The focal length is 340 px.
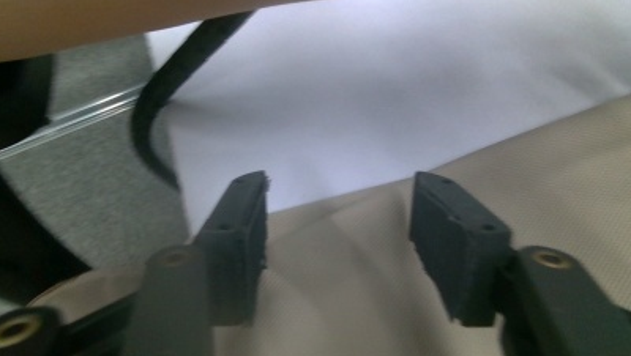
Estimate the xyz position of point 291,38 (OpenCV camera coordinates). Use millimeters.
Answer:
(-13, -75, 183)

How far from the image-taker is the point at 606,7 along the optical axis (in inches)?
6.87

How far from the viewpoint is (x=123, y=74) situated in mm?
1201

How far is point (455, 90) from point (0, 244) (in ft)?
0.883

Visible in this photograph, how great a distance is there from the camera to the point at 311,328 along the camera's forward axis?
12.1 cm

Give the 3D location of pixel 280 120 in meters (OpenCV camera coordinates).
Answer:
(-0.017, -0.027, 0.161)

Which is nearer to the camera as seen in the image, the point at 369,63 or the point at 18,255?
the point at 369,63

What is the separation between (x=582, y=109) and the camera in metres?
0.152

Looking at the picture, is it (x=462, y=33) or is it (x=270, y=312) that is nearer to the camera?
(x=270, y=312)

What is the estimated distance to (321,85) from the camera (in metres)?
0.168

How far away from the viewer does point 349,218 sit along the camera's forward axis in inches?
5.38

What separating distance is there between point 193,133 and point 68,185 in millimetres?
1105

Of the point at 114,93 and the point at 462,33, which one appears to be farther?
the point at 114,93

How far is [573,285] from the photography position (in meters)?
0.061

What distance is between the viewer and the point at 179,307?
2.20 inches

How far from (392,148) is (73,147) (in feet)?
4.056

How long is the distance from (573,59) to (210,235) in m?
0.184

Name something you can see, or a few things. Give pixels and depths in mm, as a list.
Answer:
- cloth (354,263): 129 mm
